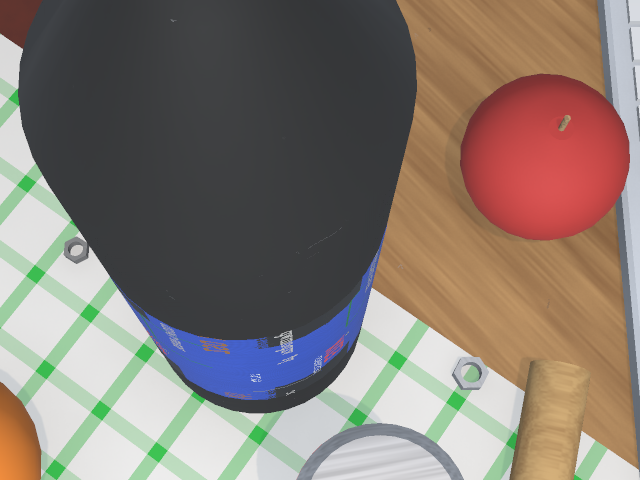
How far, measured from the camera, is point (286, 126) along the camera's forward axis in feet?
0.672

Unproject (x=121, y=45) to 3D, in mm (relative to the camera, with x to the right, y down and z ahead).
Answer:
(-35, -34, 192)

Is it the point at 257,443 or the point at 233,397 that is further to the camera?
the point at 257,443

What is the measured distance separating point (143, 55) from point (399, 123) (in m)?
0.064

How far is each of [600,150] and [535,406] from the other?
104 mm

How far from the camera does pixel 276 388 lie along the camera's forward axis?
39.1cm

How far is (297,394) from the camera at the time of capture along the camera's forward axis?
0.421m

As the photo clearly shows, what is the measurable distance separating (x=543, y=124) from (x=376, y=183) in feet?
0.683

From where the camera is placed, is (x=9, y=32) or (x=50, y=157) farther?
(x=9, y=32)

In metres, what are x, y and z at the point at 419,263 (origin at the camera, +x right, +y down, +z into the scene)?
(0.043, 0.010, 0.471)

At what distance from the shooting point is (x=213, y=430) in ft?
1.467

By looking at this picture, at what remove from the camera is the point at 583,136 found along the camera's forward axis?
421 millimetres

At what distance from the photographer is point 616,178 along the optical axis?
42.9 cm

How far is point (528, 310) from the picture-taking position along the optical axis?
0.466m

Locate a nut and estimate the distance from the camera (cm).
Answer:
(72, 244), 46.6 cm

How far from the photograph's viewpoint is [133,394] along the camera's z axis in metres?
0.451

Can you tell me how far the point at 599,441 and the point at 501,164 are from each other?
0.124 meters

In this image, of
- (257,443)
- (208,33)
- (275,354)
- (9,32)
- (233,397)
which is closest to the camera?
(208,33)
